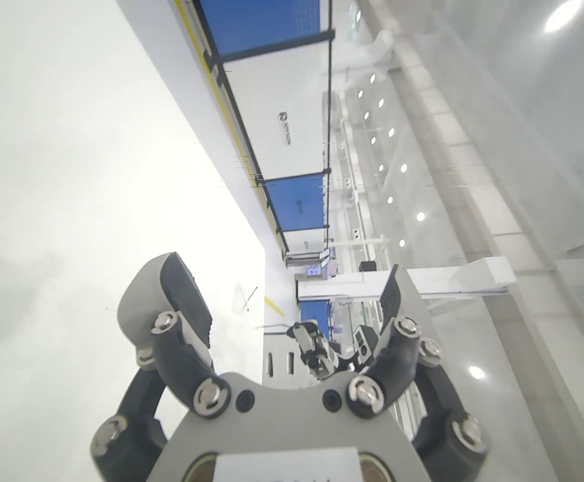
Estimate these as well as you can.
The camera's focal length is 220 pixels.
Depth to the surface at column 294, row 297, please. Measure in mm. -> In camera coordinates, the surface at column 294, row 297 has a depth of 4507mm.
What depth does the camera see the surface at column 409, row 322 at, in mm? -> The z-distance from the camera to the surface at column 409, row 322 is 83mm.
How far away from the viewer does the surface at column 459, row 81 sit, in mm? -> The estimated depth of the surface at column 459, row 81 from the camera is 2821mm.
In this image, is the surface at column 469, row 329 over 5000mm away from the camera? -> No.
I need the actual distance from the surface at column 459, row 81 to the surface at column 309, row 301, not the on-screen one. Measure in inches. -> A string stretched from the surface at column 459, row 81 to the surface at column 309, row 301 would measure 164.2in.
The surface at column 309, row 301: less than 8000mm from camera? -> Yes.
